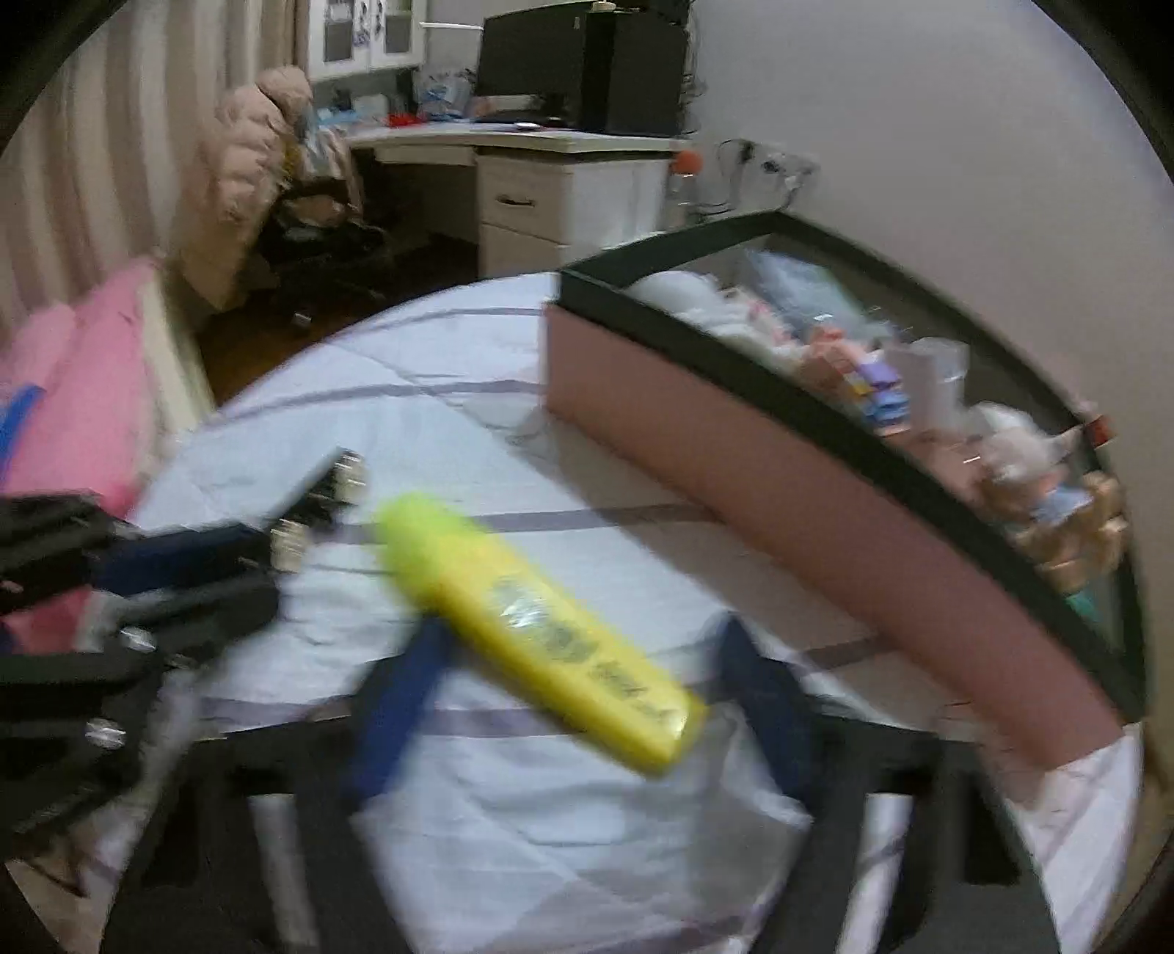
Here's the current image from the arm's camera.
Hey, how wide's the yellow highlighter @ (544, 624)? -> That'd be about 2.9 centimetres.
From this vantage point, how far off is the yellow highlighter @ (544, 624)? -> The camera is 10.6 centimetres from the yellow highlighter @ (544, 624).
